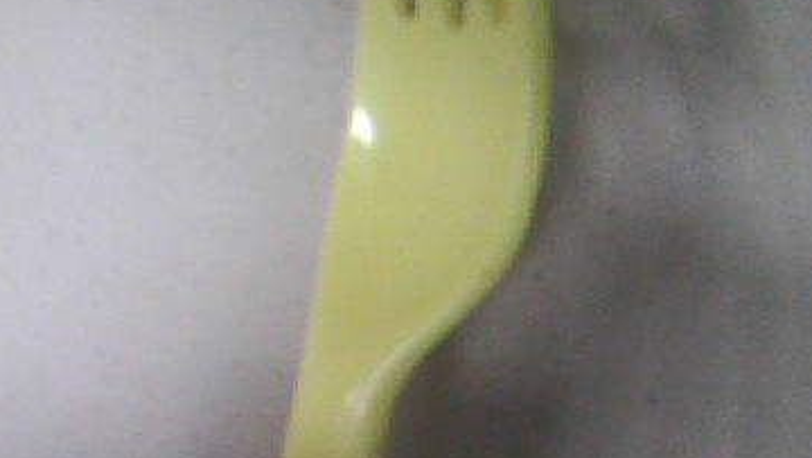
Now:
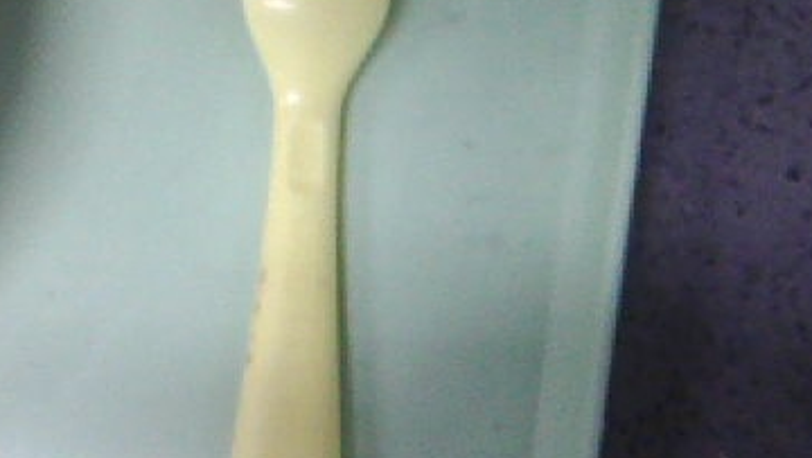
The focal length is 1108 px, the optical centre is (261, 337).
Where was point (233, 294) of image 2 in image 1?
out of view
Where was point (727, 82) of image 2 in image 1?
out of view
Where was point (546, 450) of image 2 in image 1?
out of view
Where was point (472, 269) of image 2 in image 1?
out of view
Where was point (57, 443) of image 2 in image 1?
out of view
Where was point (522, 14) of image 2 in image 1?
out of view
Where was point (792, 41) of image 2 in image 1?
out of view
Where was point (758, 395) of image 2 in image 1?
out of view
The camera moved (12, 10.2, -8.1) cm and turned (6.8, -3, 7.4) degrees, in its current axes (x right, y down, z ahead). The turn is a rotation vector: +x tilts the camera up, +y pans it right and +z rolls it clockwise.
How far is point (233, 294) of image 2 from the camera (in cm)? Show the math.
In image 1: out of view, so can't triangulate
Depth ≈ 20.7 cm
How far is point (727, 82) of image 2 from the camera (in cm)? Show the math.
In image 1: out of view, so can't triangulate
Depth ≈ 20.0 cm
